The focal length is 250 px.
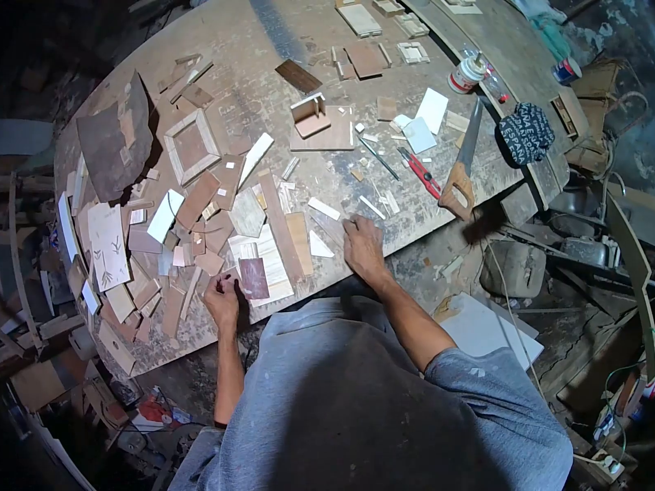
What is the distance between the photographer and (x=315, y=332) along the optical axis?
36.0 centimetres

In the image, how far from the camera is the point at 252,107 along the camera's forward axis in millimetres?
607

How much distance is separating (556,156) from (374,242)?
83.2cm

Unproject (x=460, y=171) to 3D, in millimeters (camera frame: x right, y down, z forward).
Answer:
(359, -206, 598)

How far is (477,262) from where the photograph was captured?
1.394 m

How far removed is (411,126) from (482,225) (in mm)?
1148

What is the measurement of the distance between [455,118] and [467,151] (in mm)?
109

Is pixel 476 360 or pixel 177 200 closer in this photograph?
pixel 476 360

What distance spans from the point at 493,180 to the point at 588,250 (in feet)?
2.942

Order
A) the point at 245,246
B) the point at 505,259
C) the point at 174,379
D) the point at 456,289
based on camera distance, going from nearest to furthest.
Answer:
the point at 245,246 → the point at 505,259 → the point at 456,289 → the point at 174,379

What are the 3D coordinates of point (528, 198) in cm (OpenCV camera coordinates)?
(67.9, -16.0, 64.2)

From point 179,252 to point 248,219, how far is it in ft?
0.771

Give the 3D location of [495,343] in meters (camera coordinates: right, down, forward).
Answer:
(0.820, 0.495, 0.974)

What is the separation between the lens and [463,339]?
114.8cm

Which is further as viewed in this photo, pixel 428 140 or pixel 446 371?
pixel 428 140

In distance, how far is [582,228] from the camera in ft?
2.905

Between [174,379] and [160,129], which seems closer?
[160,129]

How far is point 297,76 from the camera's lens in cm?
59.8

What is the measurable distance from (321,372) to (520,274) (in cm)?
126.4

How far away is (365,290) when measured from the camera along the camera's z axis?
2.005 feet

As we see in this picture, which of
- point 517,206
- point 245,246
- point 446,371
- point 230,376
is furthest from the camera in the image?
point 517,206

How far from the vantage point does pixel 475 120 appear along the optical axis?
2.011 ft

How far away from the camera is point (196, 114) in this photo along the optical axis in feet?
1.867
